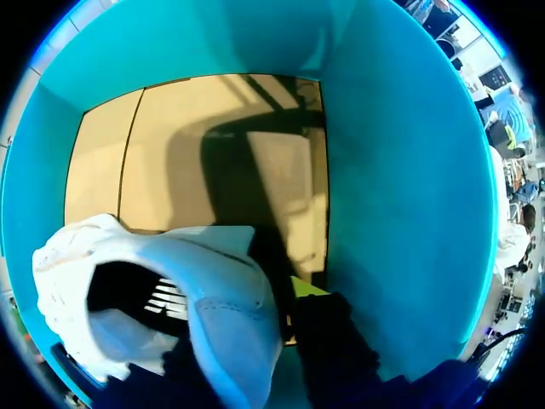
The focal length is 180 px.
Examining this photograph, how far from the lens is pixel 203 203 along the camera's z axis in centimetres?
14.7

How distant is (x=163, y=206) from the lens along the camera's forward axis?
0.14m

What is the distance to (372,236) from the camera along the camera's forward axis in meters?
0.09

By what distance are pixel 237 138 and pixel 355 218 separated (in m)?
0.12

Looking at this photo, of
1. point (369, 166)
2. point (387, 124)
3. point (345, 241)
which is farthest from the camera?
point (345, 241)

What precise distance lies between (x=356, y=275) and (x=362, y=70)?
14.0cm

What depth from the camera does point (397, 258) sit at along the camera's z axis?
0.07m

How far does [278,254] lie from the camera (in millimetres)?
150

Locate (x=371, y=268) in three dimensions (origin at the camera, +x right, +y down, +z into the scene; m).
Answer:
(0.059, 0.035, 0.089)

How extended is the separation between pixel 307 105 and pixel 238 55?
0.09 metres

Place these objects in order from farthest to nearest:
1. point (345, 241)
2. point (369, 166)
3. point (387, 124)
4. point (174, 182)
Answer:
point (174, 182) → point (345, 241) → point (369, 166) → point (387, 124)

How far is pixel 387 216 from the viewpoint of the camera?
80 mm

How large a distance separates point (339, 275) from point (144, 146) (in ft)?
0.72

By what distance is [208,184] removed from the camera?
14.8cm

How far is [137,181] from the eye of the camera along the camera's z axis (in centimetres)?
14.2

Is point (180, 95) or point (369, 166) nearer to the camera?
point (369, 166)

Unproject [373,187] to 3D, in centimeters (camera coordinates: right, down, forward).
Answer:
(5.9, -1.3, 9.2)

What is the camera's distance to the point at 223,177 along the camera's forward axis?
0.15 m

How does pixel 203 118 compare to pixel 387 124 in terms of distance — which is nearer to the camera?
pixel 387 124

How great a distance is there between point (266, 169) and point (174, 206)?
8.9 cm

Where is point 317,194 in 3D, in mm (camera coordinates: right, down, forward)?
(41, -12, 156)

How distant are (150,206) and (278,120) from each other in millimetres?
146

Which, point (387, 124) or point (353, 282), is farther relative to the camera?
point (353, 282)
